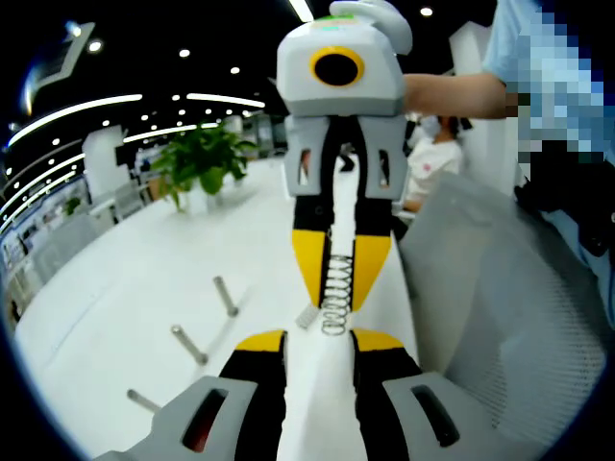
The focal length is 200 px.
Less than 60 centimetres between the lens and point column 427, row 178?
no
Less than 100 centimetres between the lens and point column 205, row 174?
yes
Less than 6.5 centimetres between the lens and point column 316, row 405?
no
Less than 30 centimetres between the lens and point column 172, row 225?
no
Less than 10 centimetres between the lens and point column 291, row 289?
no
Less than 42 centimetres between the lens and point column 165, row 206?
no
